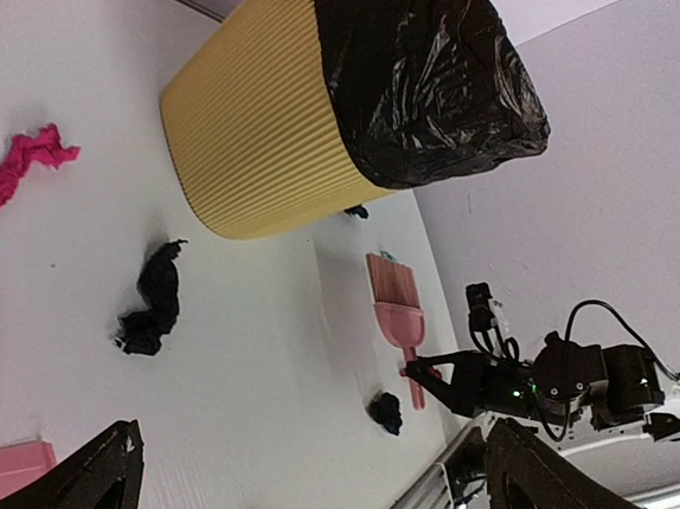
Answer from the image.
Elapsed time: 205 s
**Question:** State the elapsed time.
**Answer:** The elapsed time is 205 s.

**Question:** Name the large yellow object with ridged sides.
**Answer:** A trash bin

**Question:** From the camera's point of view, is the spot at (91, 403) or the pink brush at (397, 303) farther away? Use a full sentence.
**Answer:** From the camera's viewpoint, the farther of the pink brush at (397, 303) and the spot at (91, 403) is the pink brush at (397, 303).

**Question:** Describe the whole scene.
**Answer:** A wrist camera looks over a white surface with a ridged yellow bin lined with a black plastic bag, and several crumpled scraps of black and pink cloth lie around. On the right, a black robot arm is at the handle of a pink brush. Part of a flat pink object shows at the lower left, and dark gripper fingers are visible at the bottom edge.

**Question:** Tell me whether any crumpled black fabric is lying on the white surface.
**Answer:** Yes, there are crumpled pieces of black fabric on the white surface.

